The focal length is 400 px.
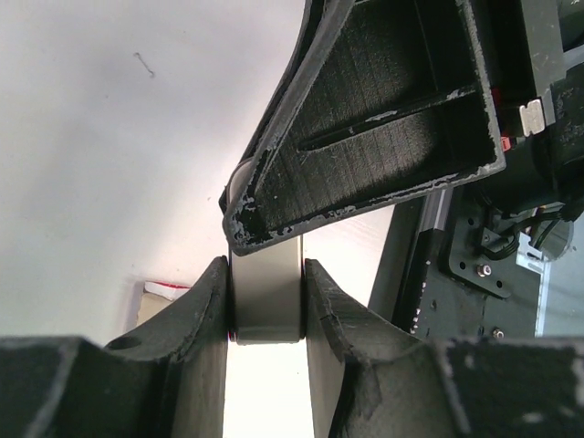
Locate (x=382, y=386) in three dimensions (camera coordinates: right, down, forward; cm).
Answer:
(1.1, 2.0, 4.8)

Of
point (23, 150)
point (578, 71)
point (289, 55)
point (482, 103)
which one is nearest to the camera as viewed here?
point (482, 103)

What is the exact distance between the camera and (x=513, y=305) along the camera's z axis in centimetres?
34.1

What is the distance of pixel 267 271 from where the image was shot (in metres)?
0.123

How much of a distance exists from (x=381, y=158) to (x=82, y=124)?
0.690ft

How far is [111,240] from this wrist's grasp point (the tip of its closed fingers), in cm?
13.5

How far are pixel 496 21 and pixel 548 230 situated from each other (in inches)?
12.88

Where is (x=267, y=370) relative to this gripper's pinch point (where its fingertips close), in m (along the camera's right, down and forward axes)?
(-0.007, 0.081, 0.107)

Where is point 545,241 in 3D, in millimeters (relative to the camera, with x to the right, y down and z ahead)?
(234, 21, 372)

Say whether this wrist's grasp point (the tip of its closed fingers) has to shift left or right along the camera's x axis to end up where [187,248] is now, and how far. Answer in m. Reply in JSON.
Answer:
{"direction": "left", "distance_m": 0.059}

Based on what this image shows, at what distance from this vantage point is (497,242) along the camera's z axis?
33.9cm

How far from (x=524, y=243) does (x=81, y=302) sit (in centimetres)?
36.1

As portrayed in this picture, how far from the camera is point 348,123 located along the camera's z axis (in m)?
0.114

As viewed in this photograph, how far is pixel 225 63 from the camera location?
29.5 centimetres

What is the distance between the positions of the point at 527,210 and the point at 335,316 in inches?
12.87

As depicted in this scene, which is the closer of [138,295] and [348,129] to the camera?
[348,129]

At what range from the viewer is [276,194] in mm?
116

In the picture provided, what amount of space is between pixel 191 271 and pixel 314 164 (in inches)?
6.34

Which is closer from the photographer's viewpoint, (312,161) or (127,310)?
(312,161)

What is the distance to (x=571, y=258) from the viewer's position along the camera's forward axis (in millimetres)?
387

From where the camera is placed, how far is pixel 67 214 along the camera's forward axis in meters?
0.231

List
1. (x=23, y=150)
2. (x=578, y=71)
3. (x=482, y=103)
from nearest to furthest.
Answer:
1. (x=482, y=103)
2. (x=23, y=150)
3. (x=578, y=71)

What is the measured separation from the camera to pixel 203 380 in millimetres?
71

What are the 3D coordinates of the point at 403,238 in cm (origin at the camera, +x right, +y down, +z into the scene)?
(9.0, 1.6, 32.3)

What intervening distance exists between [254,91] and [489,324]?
0.266 meters

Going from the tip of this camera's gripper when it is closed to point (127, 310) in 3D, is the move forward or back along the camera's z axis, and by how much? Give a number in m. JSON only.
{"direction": "forward", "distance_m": 0.083}
